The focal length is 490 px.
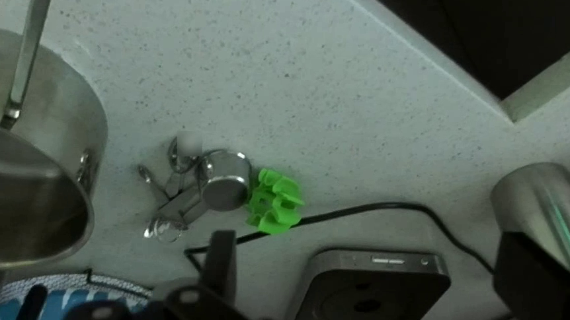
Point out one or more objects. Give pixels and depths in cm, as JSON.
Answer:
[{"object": "coffee maker", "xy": [375, 290], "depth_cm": 61.1}]

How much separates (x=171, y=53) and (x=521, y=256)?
0.297m

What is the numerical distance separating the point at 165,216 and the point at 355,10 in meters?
0.287

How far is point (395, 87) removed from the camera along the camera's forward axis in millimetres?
410

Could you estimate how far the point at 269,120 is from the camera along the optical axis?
42.8 centimetres

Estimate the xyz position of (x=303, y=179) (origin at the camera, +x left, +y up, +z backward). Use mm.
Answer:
(-19, -20, -490)

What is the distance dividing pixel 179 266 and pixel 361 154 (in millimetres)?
280

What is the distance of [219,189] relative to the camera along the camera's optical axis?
439mm

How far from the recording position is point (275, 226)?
0.470m

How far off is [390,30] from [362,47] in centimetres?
2.4

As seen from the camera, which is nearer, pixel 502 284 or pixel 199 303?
pixel 199 303

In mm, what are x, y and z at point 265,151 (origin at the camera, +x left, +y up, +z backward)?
(18, 8, -455)

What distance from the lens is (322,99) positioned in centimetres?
41.4

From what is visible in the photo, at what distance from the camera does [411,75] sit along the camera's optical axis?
0.402m

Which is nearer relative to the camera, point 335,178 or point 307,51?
point 307,51

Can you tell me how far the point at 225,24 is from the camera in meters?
0.357

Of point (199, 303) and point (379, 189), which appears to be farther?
point (379, 189)

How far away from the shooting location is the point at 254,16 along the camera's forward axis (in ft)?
1.162
